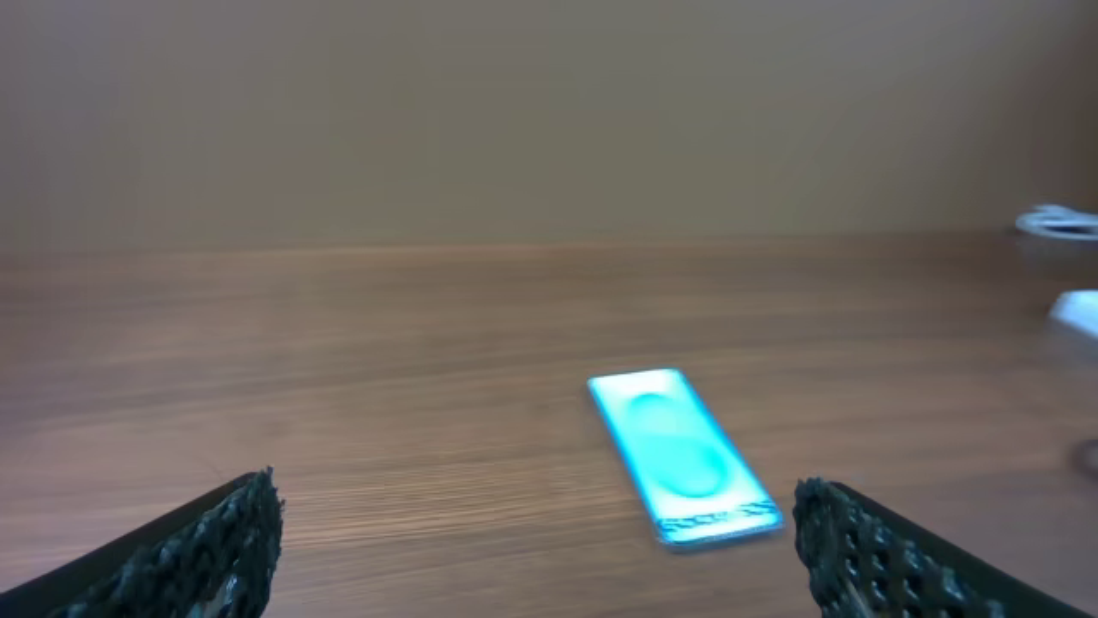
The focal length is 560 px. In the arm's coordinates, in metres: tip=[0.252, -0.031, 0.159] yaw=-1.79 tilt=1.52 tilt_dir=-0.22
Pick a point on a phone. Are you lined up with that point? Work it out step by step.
Phone: at (711, 505)
Spot straight below the gripper: below the picture
Error right in the picture ≈ 0.095 m
Error up in the picture ≈ 0.148 m
Picture right, in the arm's axes = (cos(yaw), sin(yaw)) = (cos(-1.79), sin(-1.79)) = (-0.217, -0.976)
Picture up, in the arm's axes = (-sin(yaw), cos(yaw)) = (0.976, -0.217)
Move = error right · picture right + error up · picture up = 0.095 · (-0.217, -0.976) + 0.148 · (0.976, -0.217) = (0.124, -0.125) m
Target = tip + move = (0.252, -0.031) + (0.124, -0.125) = (0.376, -0.156) m
Distance to move = √(0.124² + (-0.125)²) = 0.176 m
Lined up (within 0.02 m)? 0.176 ≥ 0.02, so no
